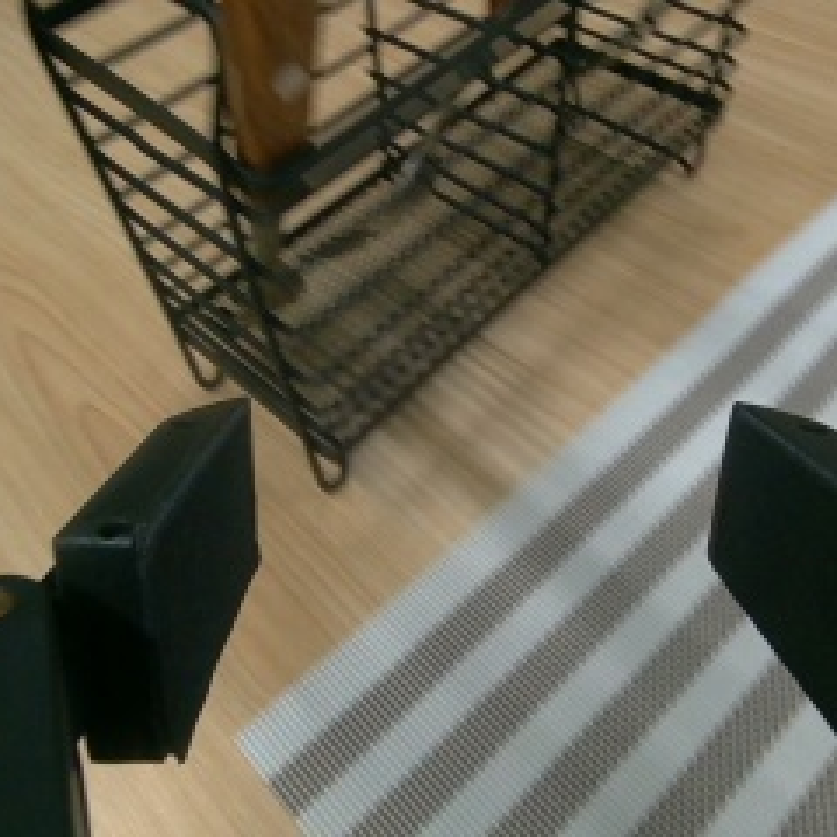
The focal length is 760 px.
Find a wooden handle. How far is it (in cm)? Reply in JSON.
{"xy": [256, 43], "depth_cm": 10.9}
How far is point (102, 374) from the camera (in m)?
0.28
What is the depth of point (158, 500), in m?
0.07
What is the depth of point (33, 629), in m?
0.06
